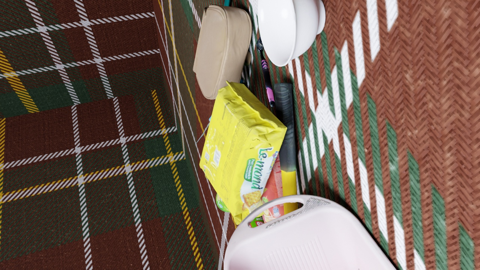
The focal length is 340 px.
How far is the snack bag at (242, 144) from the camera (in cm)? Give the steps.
Edges: (227, 82), (239, 223)
Real span across the line of sight ≈ 26.8 cm
Apparent span = √((239 - 227)² + (223 - 82)²) = 142 px
Depth = focal length · real span / apparent span = 340 · 26.8 / 142 = 64.2 cm
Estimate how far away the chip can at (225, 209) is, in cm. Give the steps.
Edges: (215, 198), (262, 203)
Real span across the line of sight ≈ 11.4 cm
Apparent span = √((262 - 215)² + (203 - 198)²) = 47 px
Depth = focal length · real span / apparent span = 340 · 11.4 / 47 = 82.5 cm
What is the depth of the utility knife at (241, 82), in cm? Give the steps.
Edges: (244, 81), (196, 142)
Real span across the line of sight ≈ 18.4 cm
Apparent span = √((244 - 196)² + (142 - 81)²) = 78 px
Depth = focal length · real span / apparent span = 340 · 18.4 / 78 = 80.2 cm
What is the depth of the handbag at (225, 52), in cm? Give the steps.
Edges: (231, 6), (213, 100)
Real span across the line of sight ≈ 21.2 cm
Apparent span = √((231 - 213)² + (100 - 6)²) = 96 px
Depth = focal length · real span / apparent span = 340 · 21.2 / 96 = 75.1 cm
